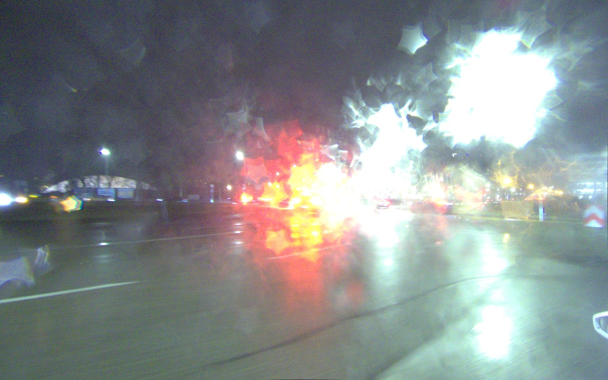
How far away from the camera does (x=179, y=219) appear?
1424cm

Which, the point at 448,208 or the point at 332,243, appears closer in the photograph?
the point at 332,243

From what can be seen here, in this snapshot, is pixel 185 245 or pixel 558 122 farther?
pixel 558 122

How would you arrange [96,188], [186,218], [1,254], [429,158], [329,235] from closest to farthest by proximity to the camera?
[1,254]
[329,235]
[186,218]
[429,158]
[96,188]

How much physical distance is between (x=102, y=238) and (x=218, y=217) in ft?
23.1

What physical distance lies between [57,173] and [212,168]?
43236mm

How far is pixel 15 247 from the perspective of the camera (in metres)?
7.46

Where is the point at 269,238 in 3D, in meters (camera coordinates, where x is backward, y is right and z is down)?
(-9.55, -1.14, 1.36)

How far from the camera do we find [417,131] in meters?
45.0

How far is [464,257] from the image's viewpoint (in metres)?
7.32

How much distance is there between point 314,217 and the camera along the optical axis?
17.6 metres

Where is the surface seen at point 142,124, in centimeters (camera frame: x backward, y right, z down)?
(-2301, -1213, -480)

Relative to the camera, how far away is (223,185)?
233ft

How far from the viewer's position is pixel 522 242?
371 inches

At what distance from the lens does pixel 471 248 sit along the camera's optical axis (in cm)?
841

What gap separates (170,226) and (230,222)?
8.83 ft

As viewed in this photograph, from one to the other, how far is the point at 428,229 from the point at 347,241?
5751 millimetres

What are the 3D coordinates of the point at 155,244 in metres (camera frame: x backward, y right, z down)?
(-8.24, -4.00, 1.32)

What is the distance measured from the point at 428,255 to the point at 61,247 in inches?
354

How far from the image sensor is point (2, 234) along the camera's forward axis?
30.9 feet

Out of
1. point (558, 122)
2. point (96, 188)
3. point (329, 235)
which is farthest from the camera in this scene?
point (96, 188)

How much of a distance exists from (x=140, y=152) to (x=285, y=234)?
17487 mm

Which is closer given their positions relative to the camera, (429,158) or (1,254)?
(1,254)
